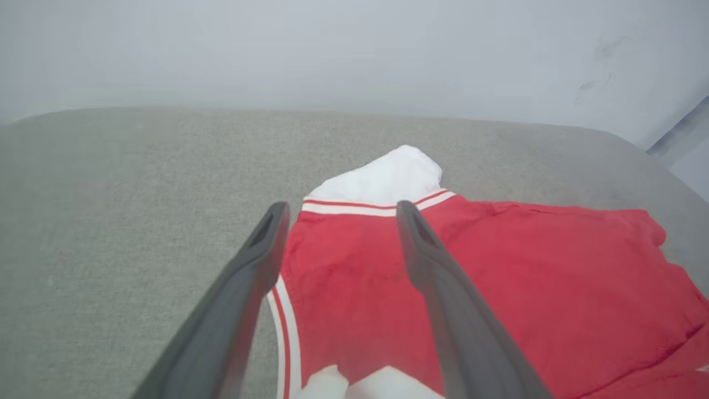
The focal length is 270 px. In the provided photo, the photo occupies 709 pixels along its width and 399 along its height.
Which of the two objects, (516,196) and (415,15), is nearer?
(516,196)

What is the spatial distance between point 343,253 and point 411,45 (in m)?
0.49

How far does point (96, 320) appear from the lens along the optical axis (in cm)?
18.5

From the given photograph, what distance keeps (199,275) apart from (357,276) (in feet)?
0.42

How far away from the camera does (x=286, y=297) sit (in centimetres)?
21.0

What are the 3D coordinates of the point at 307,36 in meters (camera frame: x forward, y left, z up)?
(0.510, 0.086, 0.289)

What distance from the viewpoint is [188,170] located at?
11.54 inches

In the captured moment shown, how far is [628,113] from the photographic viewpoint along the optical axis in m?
0.78

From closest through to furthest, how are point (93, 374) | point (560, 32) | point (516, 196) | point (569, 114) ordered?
point (93, 374)
point (516, 196)
point (560, 32)
point (569, 114)

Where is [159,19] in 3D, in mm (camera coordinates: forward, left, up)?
(456, 334, 296)

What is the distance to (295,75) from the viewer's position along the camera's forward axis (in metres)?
0.56

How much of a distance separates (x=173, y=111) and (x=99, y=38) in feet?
0.88

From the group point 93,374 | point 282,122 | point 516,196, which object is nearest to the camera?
point 93,374

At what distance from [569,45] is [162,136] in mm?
820

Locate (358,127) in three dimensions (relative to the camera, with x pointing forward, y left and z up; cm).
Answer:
(40.1, -0.9, 9.2)

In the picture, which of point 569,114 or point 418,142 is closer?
point 418,142

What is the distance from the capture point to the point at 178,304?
19.9 centimetres

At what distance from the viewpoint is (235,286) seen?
68 mm

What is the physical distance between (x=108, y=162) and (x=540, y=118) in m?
0.92

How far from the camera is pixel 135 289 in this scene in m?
0.20

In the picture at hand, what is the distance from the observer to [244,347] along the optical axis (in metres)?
0.07

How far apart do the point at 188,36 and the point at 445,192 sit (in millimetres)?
521

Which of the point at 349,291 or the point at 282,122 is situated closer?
the point at 349,291
